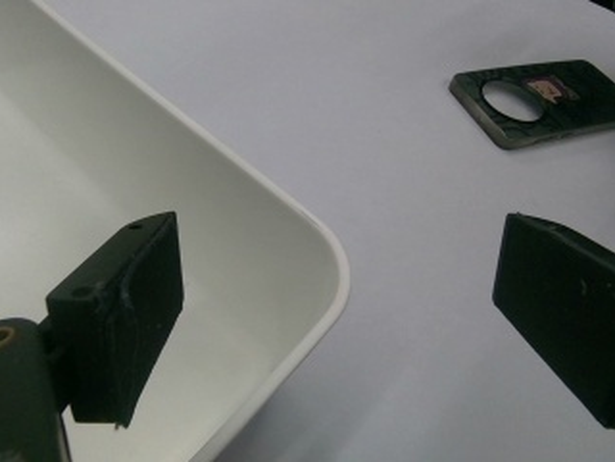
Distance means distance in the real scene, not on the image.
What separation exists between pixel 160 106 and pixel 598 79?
395 millimetres

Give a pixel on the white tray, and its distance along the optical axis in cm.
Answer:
(177, 193), 16.3 cm

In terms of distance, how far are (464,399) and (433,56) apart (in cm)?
28.8

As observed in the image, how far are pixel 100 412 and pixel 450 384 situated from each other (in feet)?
0.567

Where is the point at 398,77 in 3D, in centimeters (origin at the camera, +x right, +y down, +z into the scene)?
(7.4, -12.3, 33.8)

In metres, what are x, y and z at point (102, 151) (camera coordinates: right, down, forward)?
(-0.093, -0.036, 0.187)

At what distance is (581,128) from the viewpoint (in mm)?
326

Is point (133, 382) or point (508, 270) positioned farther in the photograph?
point (508, 270)

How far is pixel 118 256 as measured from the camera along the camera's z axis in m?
0.077

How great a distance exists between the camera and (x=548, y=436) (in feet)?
0.645

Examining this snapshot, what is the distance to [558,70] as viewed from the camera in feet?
1.203

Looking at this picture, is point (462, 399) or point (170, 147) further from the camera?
point (462, 399)

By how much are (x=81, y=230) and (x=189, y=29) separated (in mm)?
196

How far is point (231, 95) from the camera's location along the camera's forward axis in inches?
11.38

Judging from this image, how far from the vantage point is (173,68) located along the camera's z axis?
0.294 metres

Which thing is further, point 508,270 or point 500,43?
point 500,43

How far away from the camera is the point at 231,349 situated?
0.190 meters

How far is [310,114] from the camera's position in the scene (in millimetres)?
292
